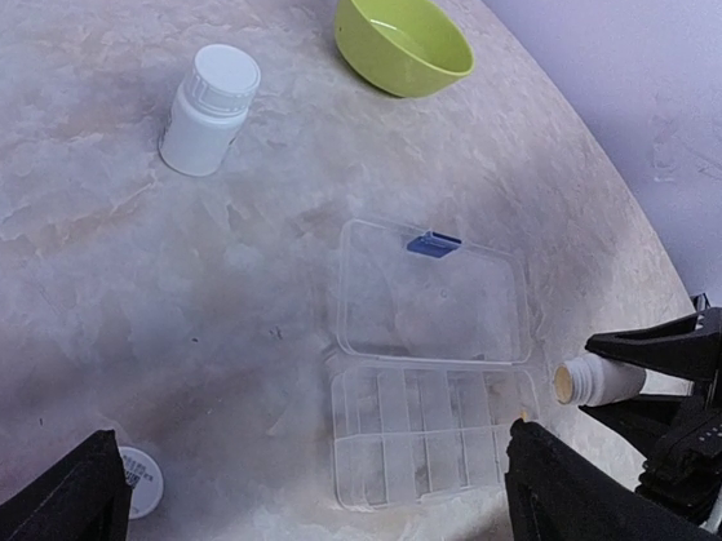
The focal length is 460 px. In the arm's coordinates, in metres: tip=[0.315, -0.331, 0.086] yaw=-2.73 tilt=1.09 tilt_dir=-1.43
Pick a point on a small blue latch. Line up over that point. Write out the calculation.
Small blue latch: pixel (433, 244)
Where the gripper would land: (219, 470)
Offset right in the image ≈ 0.105 m
Offset up in the image ≈ 0.115 m
Image right, in the arm's axes = (cos(yaw), sin(yaw)) = (cos(-2.73), sin(-2.73)) = (-0.916, -0.400)
Image up, in the arm's axes = (-sin(yaw), cos(yaw)) = (0.400, -0.916)
Move = offset right × image right + offset up × image up = 0.105 × (-0.916, -0.400) + 0.115 × (0.400, -0.916) = (-0.050, -0.147) m
Target = tip + move = (0.315, -0.331) + (-0.050, -0.147) = (0.265, -0.478) m
Length of the move = √((-0.050)² + (-0.147)²) = 0.155 m
Lined up to begin with (within 0.02 m)? 0.155 ≥ 0.02, so no
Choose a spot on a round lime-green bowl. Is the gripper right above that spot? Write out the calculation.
Round lime-green bowl: pixel (395, 12)
Where the gripper would land: (219, 470)
Offset right in the image ≈ 0.103 m
Offset up in the image ≈ 0.323 m
Image right, in the arm's axes = (cos(yaw), sin(yaw)) = (cos(-2.73), sin(-2.73)) = (-0.916, -0.400)
Image up, in the arm's axes = (-sin(yaw), cos(yaw)) = (0.400, -0.916)
Move = offset right × image right + offset up × image up = 0.103 × (-0.916, -0.400) + 0.323 × (0.400, -0.916) = (0.035, -0.337) m
Target = tip + move = (0.315, -0.331) + (0.035, -0.337) = (0.350, -0.668) m
Length of the move = √(0.035² + (-0.337)²) = 0.339 m
Lined up (within 0.02 m)? 0.339 ≥ 0.02, so no
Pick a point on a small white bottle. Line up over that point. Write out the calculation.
Small white bottle: pixel (215, 94)
Where the gripper would land: (219, 470)
Offset right in the image ≈ -0.029 m
Offset up in the image ≈ 0.128 m
Image right, in the arm's axes = (cos(yaw), sin(yaw)) = (cos(-2.73), sin(-2.73)) = (-0.916, -0.400)
Image up, in the arm's axes = (-sin(yaw), cos(yaw)) = (0.400, -0.916)
Move = offset right × image right + offset up × image up = -0.029 × (-0.916, -0.400) + 0.128 × (0.400, -0.916) = (0.078, -0.106) m
Target = tip + move = (0.315, -0.331) + (0.078, -0.106) = (0.393, -0.437) m
Length of the move = √(0.078² + (-0.106)²) = 0.132 m
Lined up to begin with (within 0.02 m)? 0.132 ≥ 0.02, so no
